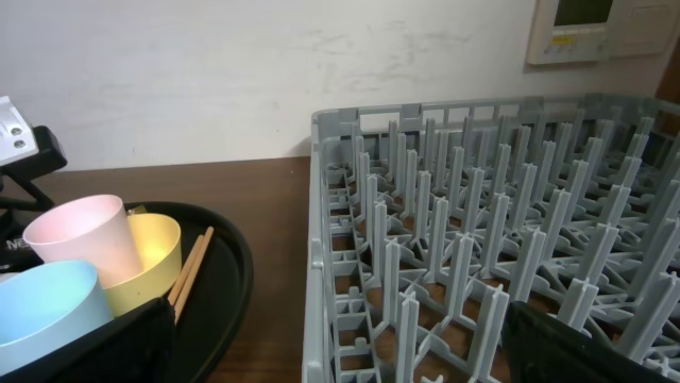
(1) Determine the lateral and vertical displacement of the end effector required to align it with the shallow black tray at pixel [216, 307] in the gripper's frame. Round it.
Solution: left: 11 cm, down: 16 cm
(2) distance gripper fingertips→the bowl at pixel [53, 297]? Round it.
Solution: 27 cm
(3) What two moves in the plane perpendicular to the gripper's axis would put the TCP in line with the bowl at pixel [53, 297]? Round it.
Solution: left: 21 cm, down: 11 cm
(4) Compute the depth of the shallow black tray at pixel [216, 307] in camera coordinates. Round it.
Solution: 32 cm
